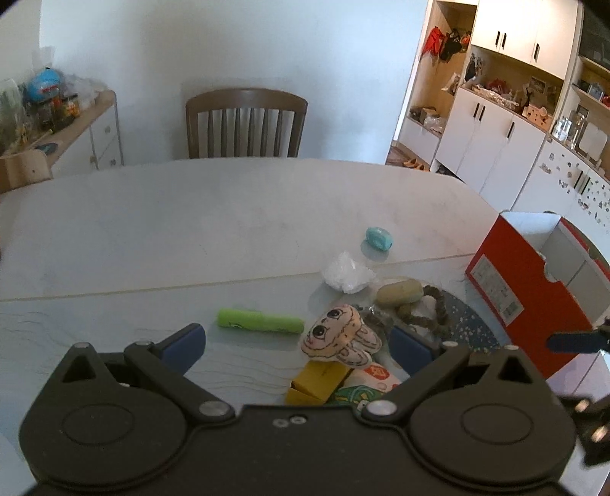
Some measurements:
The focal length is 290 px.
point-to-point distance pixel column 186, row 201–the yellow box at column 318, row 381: 12.6 inches
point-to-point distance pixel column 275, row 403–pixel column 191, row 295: 5.5 inches
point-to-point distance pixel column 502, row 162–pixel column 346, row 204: 82.0 inches
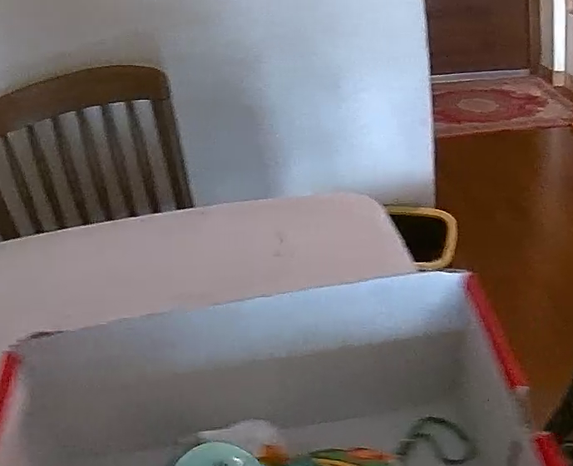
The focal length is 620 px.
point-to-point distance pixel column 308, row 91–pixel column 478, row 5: 74.5 inches
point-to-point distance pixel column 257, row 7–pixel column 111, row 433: 40.5 inches
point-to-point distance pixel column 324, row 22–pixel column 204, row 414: 40.9 inches
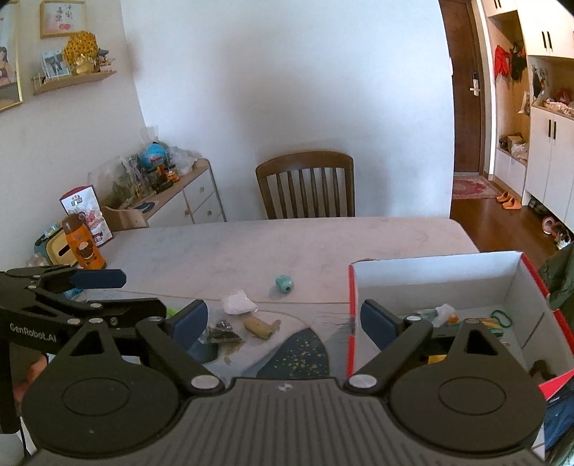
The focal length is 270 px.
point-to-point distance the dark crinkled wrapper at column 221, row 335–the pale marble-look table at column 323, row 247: 11.7 inches
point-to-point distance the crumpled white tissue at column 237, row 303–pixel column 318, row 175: 36.2 inches
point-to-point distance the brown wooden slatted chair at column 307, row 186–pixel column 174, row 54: 39.6 inches
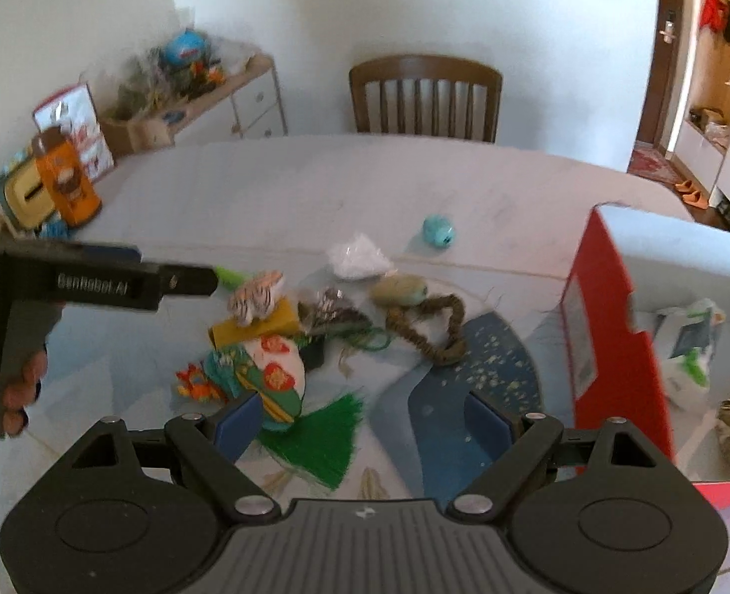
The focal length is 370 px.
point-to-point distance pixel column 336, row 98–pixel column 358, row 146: 30.1 inches
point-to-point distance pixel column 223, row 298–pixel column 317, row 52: 42.1 inches
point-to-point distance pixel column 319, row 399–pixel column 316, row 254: 6.6 inches
